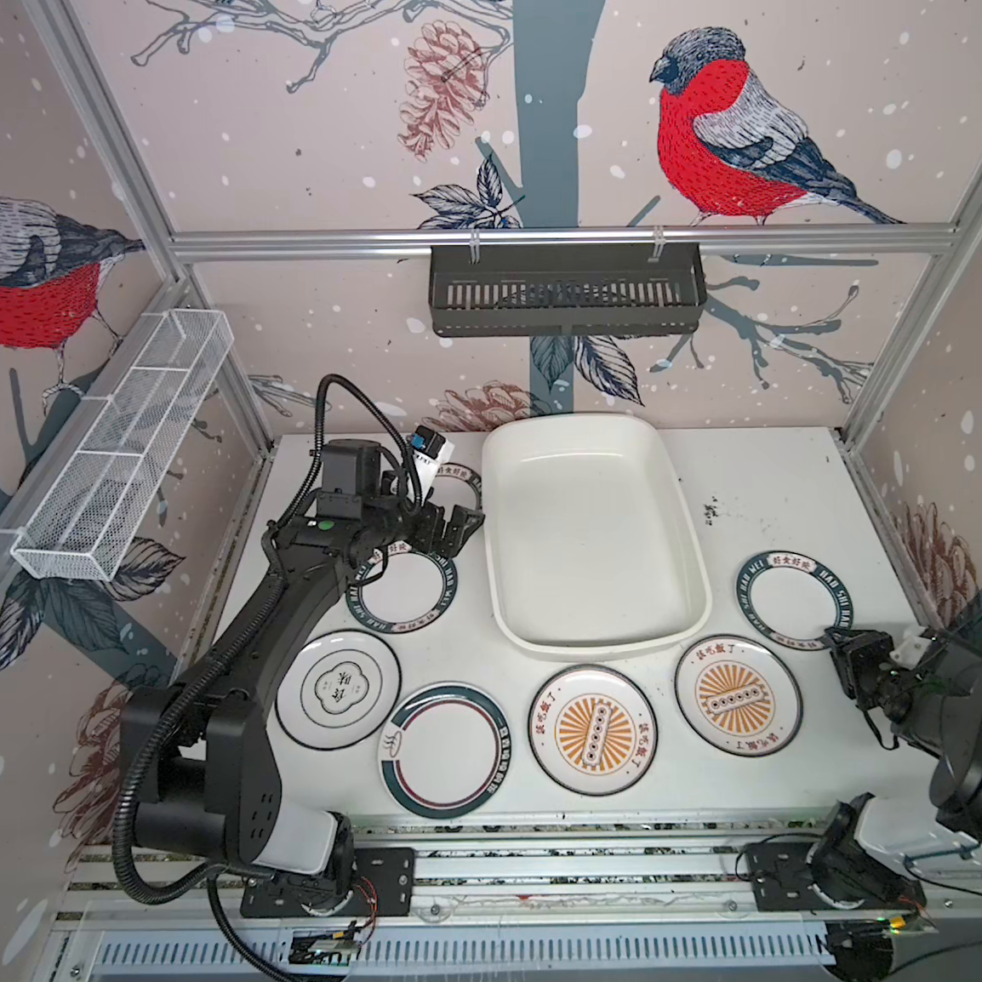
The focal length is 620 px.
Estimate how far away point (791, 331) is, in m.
1.10
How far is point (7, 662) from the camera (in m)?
0.68
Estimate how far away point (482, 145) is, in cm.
87.8
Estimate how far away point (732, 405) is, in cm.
122.5
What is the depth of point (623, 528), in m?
1.07
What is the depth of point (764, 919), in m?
0.73
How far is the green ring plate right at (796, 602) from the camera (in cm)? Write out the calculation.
Opposite edges: (739, 588), (853, 615)
Actual size ~ 17.6 cm
Apparent size = sqrt((853 - 739)**2 + (615 - 588)**2) = 117 px
Depth = focal length * actual size / apparent size = 620 * 17.6 / 117 = 93.3 cm
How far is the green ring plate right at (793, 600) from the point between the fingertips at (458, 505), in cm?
56.3
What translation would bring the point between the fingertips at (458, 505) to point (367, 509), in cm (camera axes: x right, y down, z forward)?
-8.7, 0.1, -15.2
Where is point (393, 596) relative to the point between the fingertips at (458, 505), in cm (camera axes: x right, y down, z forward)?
-12.0, 15.2, 14.5
